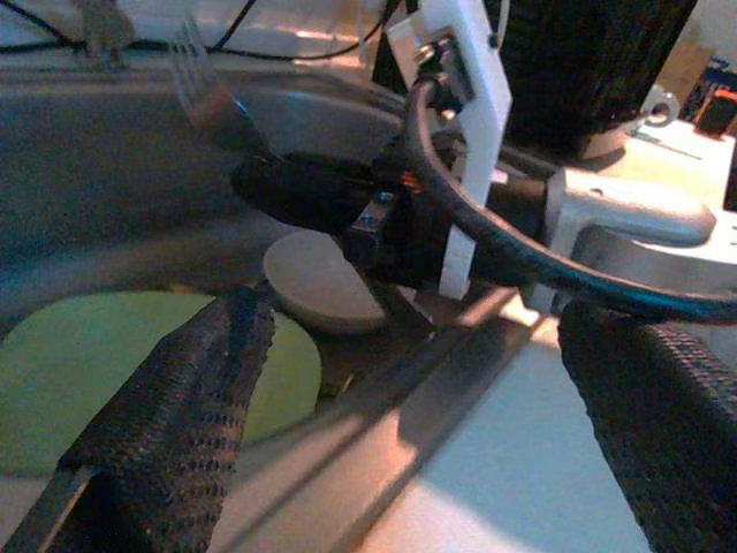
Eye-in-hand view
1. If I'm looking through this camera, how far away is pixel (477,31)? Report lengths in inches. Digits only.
5.6
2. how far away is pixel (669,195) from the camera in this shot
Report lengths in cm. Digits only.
17.5
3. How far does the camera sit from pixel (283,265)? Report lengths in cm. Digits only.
48.1
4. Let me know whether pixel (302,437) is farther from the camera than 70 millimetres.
yes
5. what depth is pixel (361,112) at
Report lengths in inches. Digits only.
21.0
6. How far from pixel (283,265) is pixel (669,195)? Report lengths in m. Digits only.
0.370
